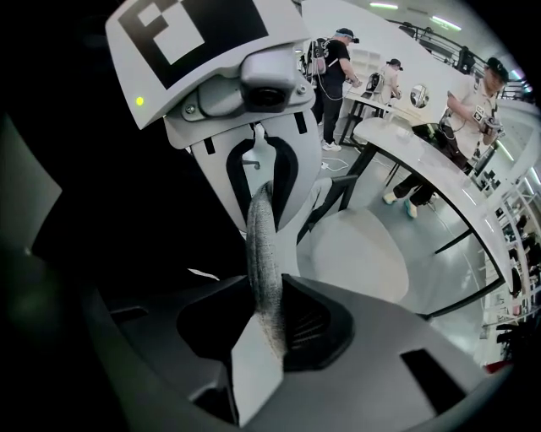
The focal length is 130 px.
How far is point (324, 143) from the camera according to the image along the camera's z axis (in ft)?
5.367

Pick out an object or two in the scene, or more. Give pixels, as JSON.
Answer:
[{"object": "seat", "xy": [356, 249]}]

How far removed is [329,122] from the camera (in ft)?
4.309

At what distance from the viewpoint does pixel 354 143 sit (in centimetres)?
172.0
